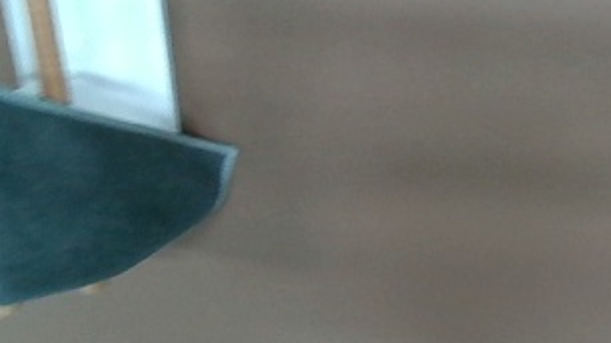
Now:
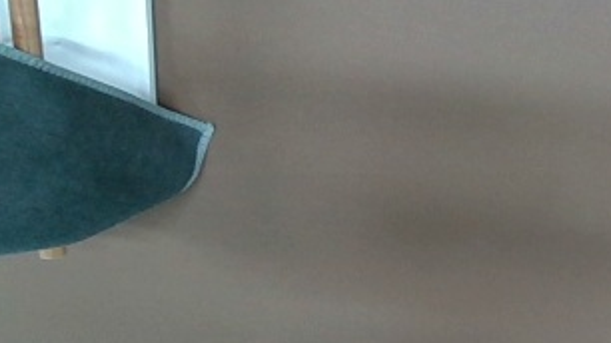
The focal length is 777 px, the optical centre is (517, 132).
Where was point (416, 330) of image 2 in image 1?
[443, 329]
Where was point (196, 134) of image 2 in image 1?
[220, 157]
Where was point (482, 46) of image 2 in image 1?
[495, 60]
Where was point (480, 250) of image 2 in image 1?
[501, 252]
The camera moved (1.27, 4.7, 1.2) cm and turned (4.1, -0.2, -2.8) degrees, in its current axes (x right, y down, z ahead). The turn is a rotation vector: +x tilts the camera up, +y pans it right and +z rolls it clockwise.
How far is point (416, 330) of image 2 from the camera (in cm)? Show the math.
Match in image 1: (443, 329)
Lens distortion: small
Without the rotation = (443, 329) rotated by (-4.1, 0.2, 2.8) degrees = (433, 385)
Parallax in y = 385 - 330 = 55 px
Pixels from centre = 385 - 132 = 253 px
Depth = (focal length · move down - pixels from centre · move ahead) / parallax = (777 · 4.7 - 253 · 1.2) / 55 = (3651.9 - 303.6) / 55 = 3348.3 / 55 = 60.9 cm
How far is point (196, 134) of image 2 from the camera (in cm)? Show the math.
Match in image 1: (220, 157)
Lens distortion: small
Without the rotation = (220, 157) rotated by (-4.1, 0.2, 2.8) degrees = (220, 198)
Parallax in y = 198 - 134 = 64 px
Pixels from centre = 198 - 132 = 66 px
Depth = (focal length · move down - pixels from centre · move ahead) / parallax = (777 · 4.7 - 66 · 1.2) / 64 = (3651.9 - 79.2) / 64 = 3572.7 / 64 = 55.8 cm
